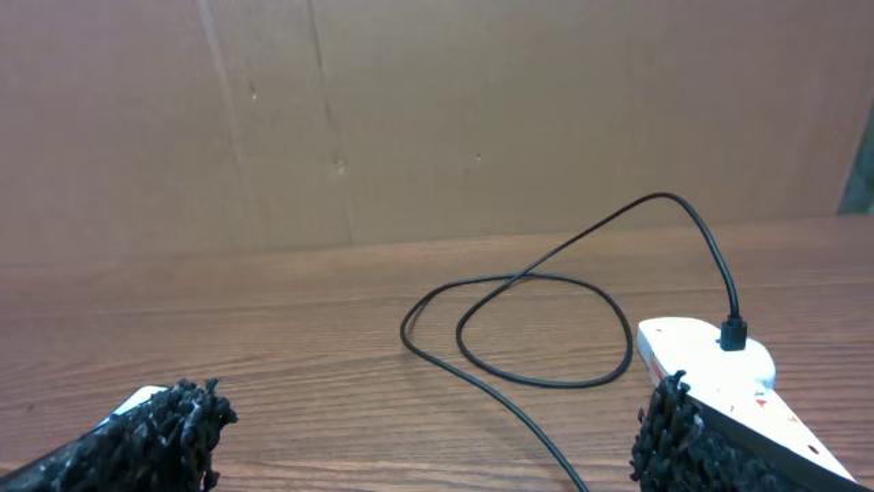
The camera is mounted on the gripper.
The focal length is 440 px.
the black plug left/right of gripper = Right
forward end effector travel left to the black plug = 17 cm
